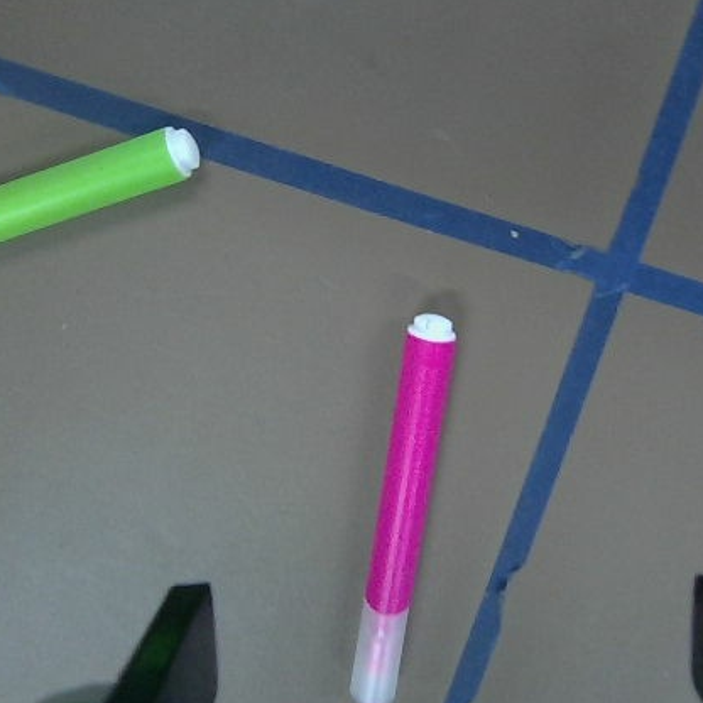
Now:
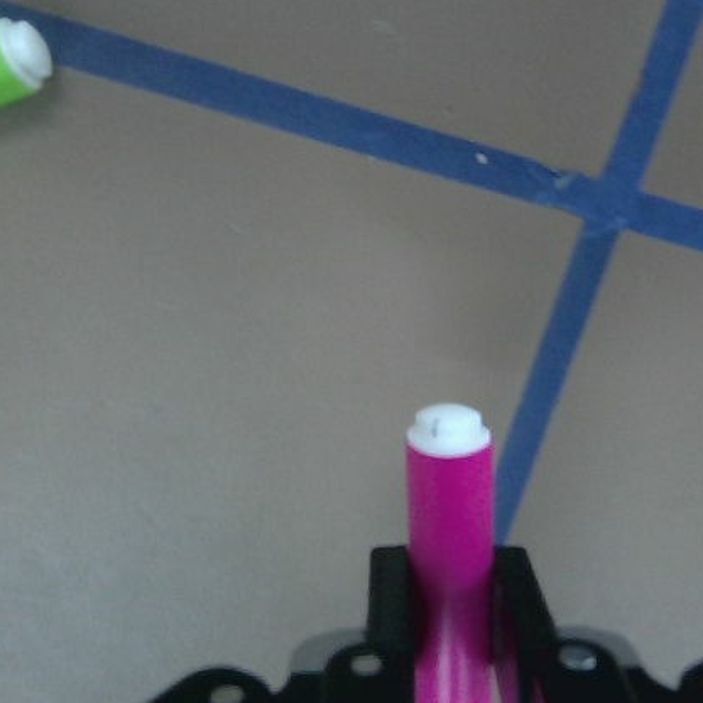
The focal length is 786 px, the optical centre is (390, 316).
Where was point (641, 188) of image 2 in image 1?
[641, 260]
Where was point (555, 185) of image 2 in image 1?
[572, 256]
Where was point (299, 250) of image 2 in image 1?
[373, 300]
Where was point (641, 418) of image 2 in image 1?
[642, 445]
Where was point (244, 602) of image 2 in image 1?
[315, 582]
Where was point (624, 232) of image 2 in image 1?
[626, 294]
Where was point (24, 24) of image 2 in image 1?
[183, 131]
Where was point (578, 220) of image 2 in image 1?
[591, 284]
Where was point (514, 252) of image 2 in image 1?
[539, 307]
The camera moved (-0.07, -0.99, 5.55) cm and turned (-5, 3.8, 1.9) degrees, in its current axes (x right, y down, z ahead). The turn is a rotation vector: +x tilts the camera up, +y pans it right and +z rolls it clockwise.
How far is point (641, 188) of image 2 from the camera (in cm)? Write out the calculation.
Match in image 1: (641, 260)
Lens distortion: small
Corrected for the turn = (641, 260) rotated by (5, -3.8, -1.9) degrees = (584, 185)
Disparity in x = 584 - 641 = -57 px
Pixels from centre = 584 - 390 = 194 px
Depth = (focal length * move right - pixels from centre * move ahead) / disparity = (786 * (-0.07) - 194 * 5.55) / (-57) = (-55.02 - 1076.7) / (-57) = -1131.72 / (-57) = 19.9 cm
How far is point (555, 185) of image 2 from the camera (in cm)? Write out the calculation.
Match in image 1: (572, 256)
Lens distortion: small
Corrected for the turn = (572, 256) rotated by (5, -3.8, -1.9) degrees = (516, 182)
Disparity in x = 516 - 555 = -39 px
Pixels from centre = 516 - 390 = 126 px
Depth = (focal length * move right - pixels from centre * move ahead) / disparity = (786 * (-0.07) - 126 * 5.55) / (-39) = (-55.02 - 699.3) / (-39) = -754.32 / (-39) = 19.3 cm
